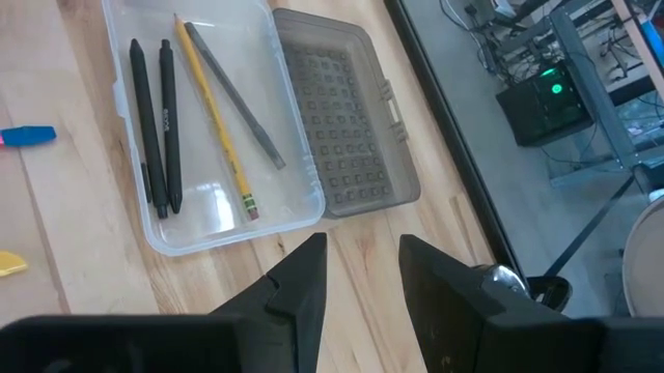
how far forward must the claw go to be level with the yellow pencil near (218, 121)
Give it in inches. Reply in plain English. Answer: In the gripper's forward direction, the gap from the tips to the yellow pencil near (218, 121) measures 7.3 inches.
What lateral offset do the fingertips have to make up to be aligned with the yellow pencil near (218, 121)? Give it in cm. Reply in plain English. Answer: The arm's lateral step to align the jaws with the yellow pencil near (218, 121) is 10.6 centimetres left.
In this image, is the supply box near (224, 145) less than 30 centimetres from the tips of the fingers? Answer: Yes.
